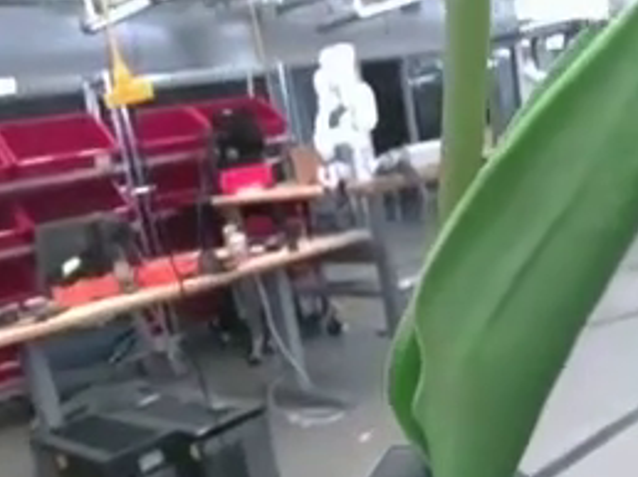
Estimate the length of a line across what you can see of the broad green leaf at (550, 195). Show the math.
True size ≈ 1.5 cm
Edges: (490, 163), (631, 239)
Size in the image = √((631 - 490)² + (239 - 163)²) = 160 px
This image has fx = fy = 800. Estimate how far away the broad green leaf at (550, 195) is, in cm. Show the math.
Depth = focal length × true size / size in the image = 800 × 1.5 / 160 = 7.5 cm
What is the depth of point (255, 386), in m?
4.16
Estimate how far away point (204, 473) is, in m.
2.20
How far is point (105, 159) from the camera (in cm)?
443.3
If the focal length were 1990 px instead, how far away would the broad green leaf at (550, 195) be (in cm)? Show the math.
Depth = focal length × true size / size in the image = 1990 × 1.5 / 160 = 18.7 cm
